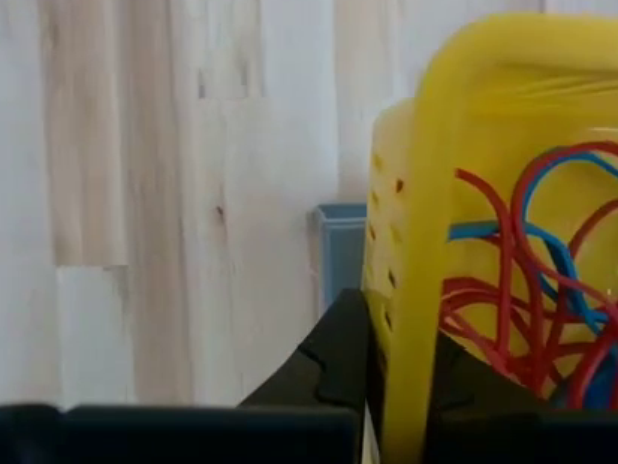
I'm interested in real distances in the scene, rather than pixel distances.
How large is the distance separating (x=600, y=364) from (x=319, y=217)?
189 millimetres

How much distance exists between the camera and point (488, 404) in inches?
2.32

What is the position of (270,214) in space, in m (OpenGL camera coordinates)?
(-0.024, 0.011, -0.300)

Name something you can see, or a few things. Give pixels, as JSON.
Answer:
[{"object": "yellow basket", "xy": [542, 144]}]

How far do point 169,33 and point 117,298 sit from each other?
0.535 ft

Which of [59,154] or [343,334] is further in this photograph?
[59,154]

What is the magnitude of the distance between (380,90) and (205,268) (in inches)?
6.03

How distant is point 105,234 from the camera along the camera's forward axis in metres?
0.297

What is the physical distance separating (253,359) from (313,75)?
0.179 m

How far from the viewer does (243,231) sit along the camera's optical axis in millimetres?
300

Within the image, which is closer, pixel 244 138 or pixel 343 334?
pixel 343 334

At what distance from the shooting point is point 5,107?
290 mm

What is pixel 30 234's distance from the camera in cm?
29.5

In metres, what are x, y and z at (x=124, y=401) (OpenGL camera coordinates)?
(-0.114, -0.106, -0.305)

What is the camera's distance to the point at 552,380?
0.131m

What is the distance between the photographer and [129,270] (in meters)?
0.299

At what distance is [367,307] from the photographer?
0.094 meters
